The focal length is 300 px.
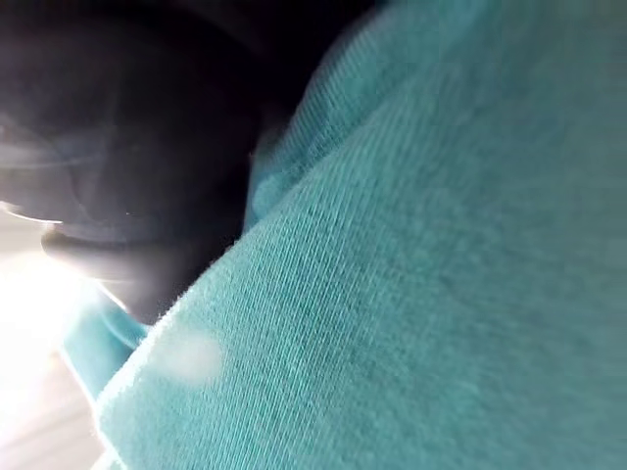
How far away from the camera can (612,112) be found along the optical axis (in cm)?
3.4

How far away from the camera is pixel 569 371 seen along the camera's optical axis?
34 mm

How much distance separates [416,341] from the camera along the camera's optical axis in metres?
0.043

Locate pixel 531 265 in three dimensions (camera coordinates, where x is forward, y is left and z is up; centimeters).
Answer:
(3.7, -2.8, -0.2)

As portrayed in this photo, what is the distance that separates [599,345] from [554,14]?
0.132 ft

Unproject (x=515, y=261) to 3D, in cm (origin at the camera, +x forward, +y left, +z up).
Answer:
(3.8, -2.7, -0.2)

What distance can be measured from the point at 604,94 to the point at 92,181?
83 millimetres

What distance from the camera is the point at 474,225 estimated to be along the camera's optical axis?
0.132 feet

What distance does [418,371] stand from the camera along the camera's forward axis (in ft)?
0.138

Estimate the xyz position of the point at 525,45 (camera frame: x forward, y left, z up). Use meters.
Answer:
(0.037, -0.028, 0.026)

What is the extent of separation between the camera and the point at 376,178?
46 millimetres

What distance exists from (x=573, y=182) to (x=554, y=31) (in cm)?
1.9

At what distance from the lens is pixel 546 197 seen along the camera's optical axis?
0.037 metres

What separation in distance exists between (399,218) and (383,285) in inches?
0.61

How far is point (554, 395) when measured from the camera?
0.114 ft

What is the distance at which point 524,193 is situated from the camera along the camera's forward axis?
0.124 feet
